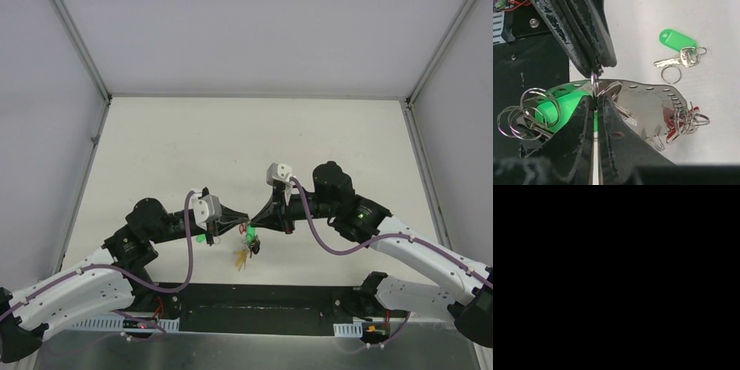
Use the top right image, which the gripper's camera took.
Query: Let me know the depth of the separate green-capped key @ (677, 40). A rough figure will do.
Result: 16 inches
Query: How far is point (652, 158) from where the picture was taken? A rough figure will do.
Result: 3 inches
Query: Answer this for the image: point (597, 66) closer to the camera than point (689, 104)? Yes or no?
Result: yes
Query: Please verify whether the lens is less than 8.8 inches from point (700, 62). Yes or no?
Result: no
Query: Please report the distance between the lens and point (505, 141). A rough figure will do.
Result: 16 inches
